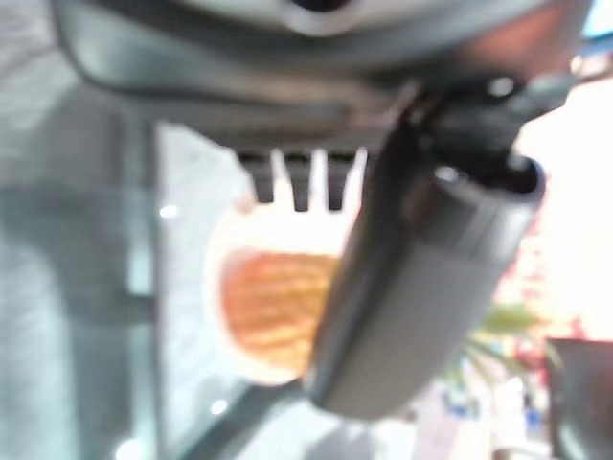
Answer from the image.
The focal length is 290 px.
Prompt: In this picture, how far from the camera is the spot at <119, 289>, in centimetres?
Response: Measured from the camera, the spot at <119, 289> is 19.3cm away.

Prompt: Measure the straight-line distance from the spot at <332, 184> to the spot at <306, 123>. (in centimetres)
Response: Measured point to point, the spot at <332, 184> and the spot at <306, 123> are 6.0cm apart.

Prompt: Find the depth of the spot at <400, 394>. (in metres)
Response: Measured from the camera, the spot at <400, 394> is 0.087m away.

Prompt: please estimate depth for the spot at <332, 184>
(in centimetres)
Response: Relative to the camera, the spot at <332, 184> sits at a depth of 12.3cm.

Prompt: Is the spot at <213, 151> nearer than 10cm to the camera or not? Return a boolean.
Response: False

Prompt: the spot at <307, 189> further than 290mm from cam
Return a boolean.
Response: False

